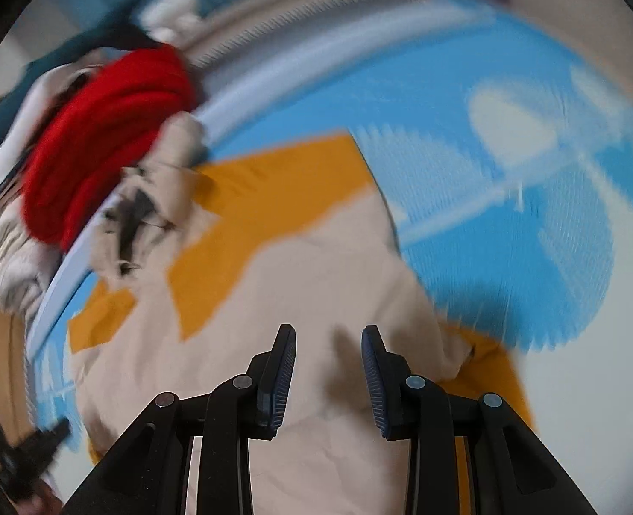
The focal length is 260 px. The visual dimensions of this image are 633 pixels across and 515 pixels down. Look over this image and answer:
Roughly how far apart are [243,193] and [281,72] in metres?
0.30

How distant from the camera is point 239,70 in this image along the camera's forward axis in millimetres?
525

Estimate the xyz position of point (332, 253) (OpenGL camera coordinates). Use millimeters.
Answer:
(14, 4, -226)

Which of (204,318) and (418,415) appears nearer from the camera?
(418,415)

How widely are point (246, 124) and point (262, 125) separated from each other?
34 mm

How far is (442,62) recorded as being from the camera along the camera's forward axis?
314 millimetres

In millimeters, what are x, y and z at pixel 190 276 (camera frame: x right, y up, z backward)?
(-134, -19, -256)

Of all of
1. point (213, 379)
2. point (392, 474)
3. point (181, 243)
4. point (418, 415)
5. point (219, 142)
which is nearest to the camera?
point (418, 415)

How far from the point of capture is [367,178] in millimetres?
250

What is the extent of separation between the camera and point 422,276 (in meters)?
0.20

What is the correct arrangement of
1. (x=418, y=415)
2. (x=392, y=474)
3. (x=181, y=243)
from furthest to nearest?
(x=181, y=243) > (x=392, y=474) > (x=418, y=415)

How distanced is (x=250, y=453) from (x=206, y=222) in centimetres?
24.8

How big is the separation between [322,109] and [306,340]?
0.31 metres

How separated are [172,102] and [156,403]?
53.2 centimetres

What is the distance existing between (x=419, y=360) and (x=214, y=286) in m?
0.19

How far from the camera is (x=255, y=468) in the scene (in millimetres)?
171

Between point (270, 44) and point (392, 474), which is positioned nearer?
point (392, 474)

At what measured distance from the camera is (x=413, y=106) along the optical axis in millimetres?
285

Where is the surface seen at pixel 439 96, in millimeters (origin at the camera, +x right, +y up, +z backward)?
(165, 220, -281)

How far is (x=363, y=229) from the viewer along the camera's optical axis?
0.745ft

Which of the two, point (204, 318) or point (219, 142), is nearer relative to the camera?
point (204, 318)

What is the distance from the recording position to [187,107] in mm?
430

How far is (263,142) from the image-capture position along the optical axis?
0.34m
